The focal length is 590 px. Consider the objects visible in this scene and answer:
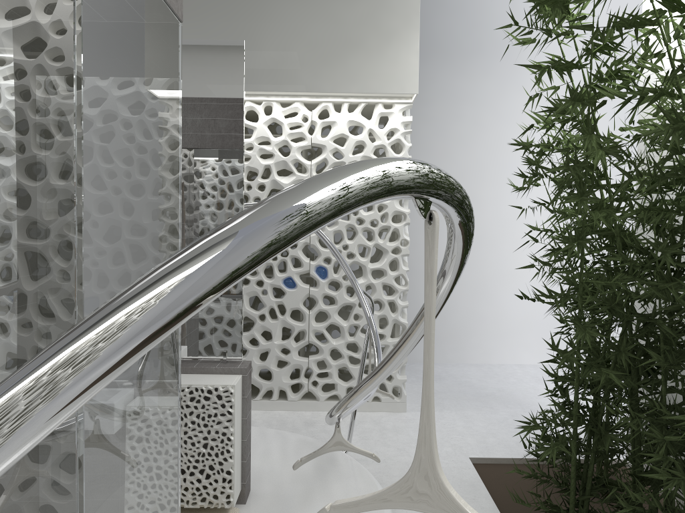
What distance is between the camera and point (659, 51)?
252 cm

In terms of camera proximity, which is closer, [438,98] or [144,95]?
[144,95]

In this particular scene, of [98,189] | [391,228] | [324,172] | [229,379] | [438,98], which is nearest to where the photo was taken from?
[324,172]

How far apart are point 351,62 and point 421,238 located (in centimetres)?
331

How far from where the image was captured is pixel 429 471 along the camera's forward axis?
3.14ft

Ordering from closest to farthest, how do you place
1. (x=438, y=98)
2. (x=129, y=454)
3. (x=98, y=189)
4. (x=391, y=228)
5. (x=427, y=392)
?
(x=427, y=392), (x=98, y=189), (x=129, y=454), (x=391, y=228), (x=438, y=98)

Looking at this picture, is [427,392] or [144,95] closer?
[427,392]

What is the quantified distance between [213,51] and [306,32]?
2.04m

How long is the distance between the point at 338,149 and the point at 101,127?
465 cm

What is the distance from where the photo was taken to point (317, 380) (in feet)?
19.7

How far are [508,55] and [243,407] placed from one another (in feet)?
21.2

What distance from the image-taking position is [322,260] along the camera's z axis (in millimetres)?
5966

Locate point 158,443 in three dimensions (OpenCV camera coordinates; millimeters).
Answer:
(-569, 578, 1833)

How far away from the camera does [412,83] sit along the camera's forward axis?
18.0 ft

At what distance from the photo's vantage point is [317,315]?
6.62 m

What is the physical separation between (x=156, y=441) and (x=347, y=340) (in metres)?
4.23

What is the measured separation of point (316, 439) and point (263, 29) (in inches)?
147

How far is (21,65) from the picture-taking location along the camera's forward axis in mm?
1255

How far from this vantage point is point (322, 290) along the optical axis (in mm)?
5964

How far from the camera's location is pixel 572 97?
2615mm

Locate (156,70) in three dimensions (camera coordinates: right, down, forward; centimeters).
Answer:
(-55, -55, 176)

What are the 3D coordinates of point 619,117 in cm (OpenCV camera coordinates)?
(380, -192, 815)
